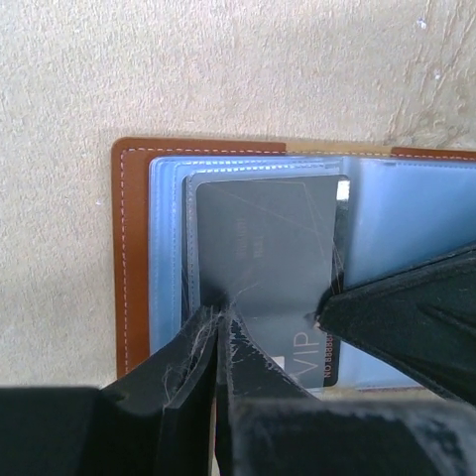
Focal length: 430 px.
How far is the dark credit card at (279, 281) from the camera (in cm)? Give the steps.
True span ≈ 5.1 cm
Endpoints: (199, 281), (335, 281)
Apparent span = 335 - 199 = 136 px
Depth = focal length · true span / apparent span = 430 · 5.1 / 136 = 16.1 cm
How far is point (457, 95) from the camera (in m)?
0.17
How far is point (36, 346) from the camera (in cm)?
14.8
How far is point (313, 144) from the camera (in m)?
0.15
